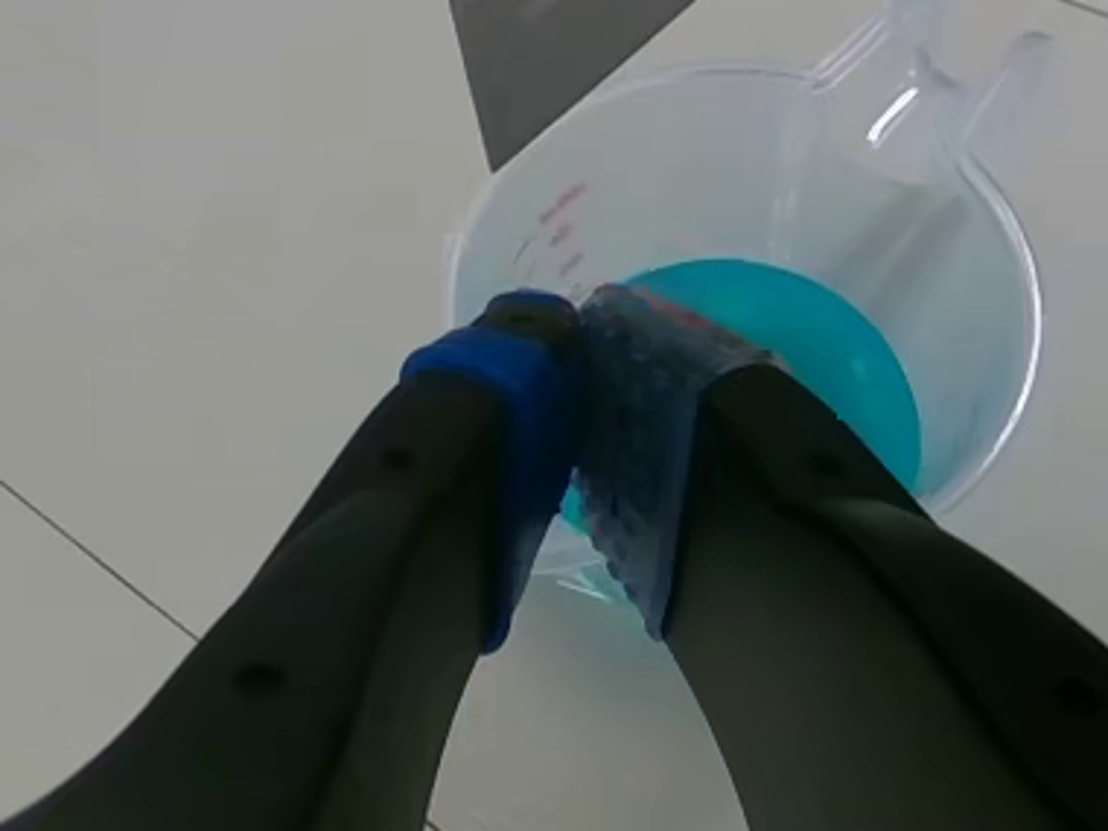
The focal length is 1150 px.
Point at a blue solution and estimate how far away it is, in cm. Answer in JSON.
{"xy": [785, 310], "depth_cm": 24.7}
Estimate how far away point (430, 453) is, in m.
0.087
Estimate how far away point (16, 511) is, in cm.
28.5
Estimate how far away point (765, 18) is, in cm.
31.1
